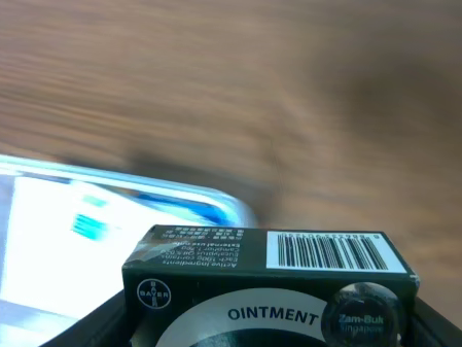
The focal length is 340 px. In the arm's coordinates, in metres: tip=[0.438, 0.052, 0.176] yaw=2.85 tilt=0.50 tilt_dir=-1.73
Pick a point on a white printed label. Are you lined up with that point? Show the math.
White printed label: pixel (298, 251)
Going straight down, the gripper lands at: (266, 306)
Error right in the image ≈ 0.008 m
Error up in the image ≈ 0.017 m
Image right, in the arm's axes = (cos(yaw), sin(yaw)) = (cos(2.85), sin(2.85)) = (-0.958, 0.287)
Image up, in the arm's axes = (-sin(yaw), cos(yaw)) = (-0.287, -0.958)
Move = error right · image right + error up · image up = 0.008 · (-0.958, 0.287) + 0.017 · (-0.287, -0.958) = (-0.013, -0.014) m
Target = tip + move = (0.438, 0.052) + (-0.013, -0.014) = (0.425, 0.038) m
Distance to move = √((-0.013)² + (-0.014)²) = 0.019 m
Lined up (within 0.02 m)? 0.019 < 0.02, so yes
